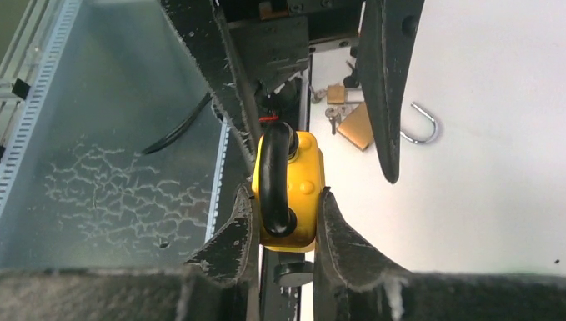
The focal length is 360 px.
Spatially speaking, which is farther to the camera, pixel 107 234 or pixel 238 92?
pixel 107 234

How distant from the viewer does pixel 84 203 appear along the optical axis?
539 mm

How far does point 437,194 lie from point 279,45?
1.167ft

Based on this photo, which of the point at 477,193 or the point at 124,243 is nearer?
the point at 477,193

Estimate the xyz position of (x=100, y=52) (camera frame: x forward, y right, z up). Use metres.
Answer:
(0.654, -0.329, 0.196)

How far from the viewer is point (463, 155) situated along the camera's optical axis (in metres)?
0.47

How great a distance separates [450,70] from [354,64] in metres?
0.14

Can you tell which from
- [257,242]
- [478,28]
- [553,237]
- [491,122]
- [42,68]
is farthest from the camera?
[42,68]

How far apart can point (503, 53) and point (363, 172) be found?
28.3 centimetres

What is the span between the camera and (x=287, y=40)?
18.4cm

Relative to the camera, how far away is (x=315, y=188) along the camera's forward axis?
130mm

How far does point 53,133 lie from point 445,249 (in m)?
0.62

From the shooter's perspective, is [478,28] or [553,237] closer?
[553,237]

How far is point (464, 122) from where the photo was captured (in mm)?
490

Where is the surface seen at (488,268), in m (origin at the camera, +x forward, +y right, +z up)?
(0.417, 0.244, -0.129)

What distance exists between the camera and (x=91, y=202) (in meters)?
0.54

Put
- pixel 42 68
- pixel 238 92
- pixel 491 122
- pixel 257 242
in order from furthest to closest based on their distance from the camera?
pixel 42 68
pixel 491 122
pixel 238 92
pixel 257 242

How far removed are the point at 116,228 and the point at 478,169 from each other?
0.50 m

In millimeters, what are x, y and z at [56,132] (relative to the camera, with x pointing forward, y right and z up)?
(600, -372, 45)

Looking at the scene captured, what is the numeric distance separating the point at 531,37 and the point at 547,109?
12.6cm

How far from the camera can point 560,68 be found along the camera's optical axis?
49.6cm

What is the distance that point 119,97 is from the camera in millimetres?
606

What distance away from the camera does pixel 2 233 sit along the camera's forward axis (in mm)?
541
